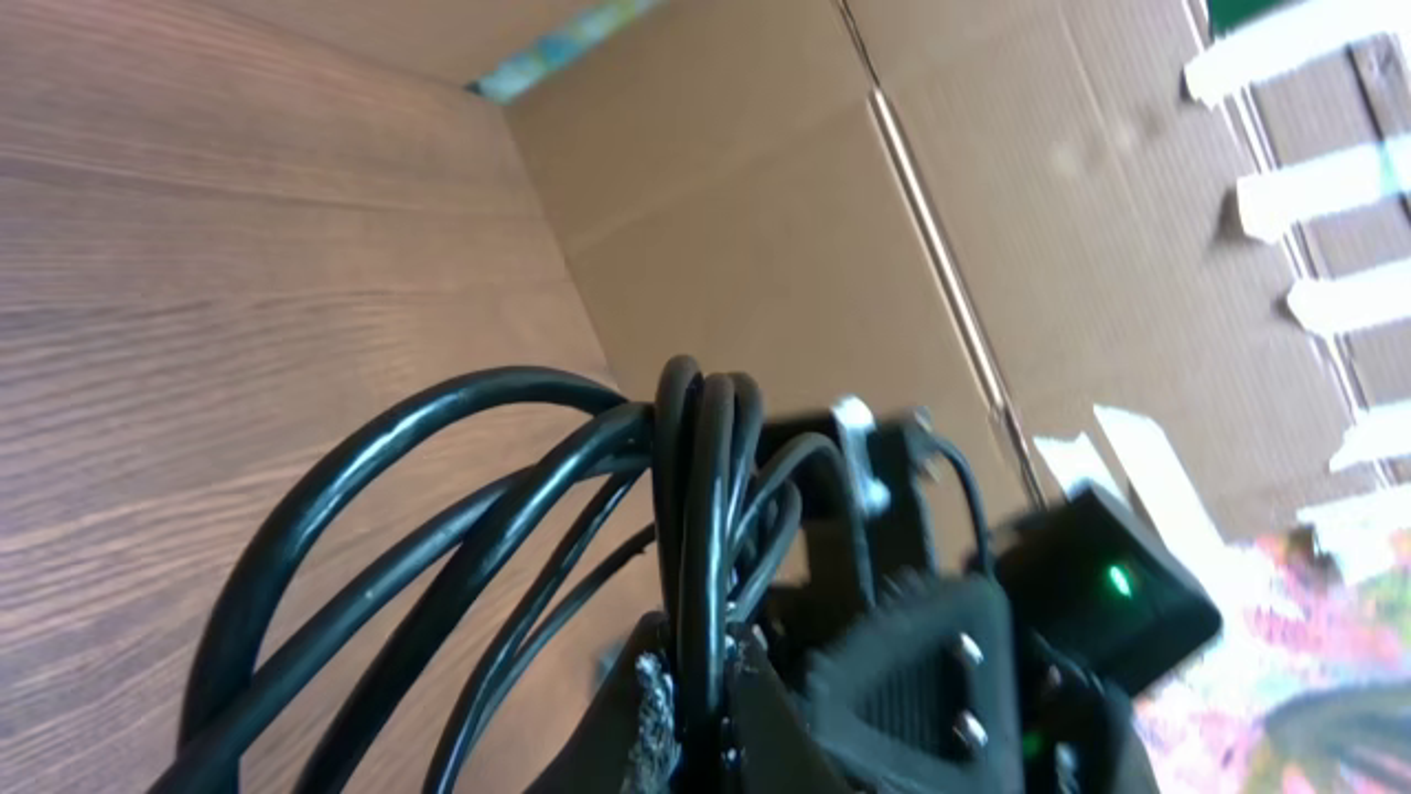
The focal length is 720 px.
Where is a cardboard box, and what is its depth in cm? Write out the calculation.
Pixel: (885, 197)
Edge pixels: (572, 269), (1297, 269)
Apparent span = 1297 - 572 = 725 px
True span: about 80.0 cm
Distance = focal length * true span / apparent span = 720 * 80.0 / 725 = 79.4 cm
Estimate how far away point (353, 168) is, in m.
0.662
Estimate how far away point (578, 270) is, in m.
0.954
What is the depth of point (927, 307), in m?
0.812
